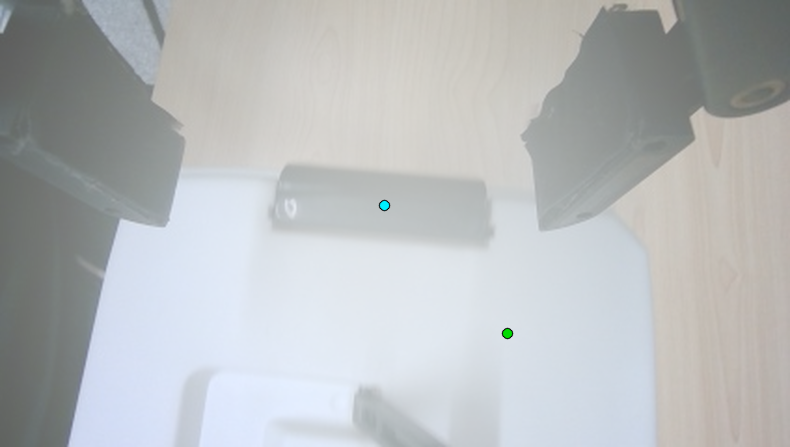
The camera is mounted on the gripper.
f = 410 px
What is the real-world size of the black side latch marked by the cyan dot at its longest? 0.068 m, roughly.
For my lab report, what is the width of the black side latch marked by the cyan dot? I'd put it at 0.021 m.
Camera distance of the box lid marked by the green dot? I'd estimate 0.123 m.
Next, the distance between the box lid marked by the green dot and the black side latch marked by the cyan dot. The distance is about 0.054 m.
